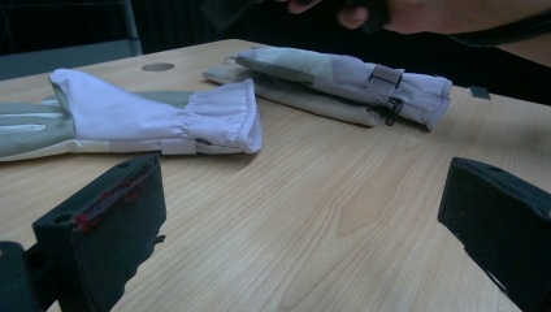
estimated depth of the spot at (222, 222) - 18 cm
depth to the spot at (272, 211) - 19 cm
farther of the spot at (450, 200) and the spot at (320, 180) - the spot at (320, 180)
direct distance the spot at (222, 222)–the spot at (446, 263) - 13 cm
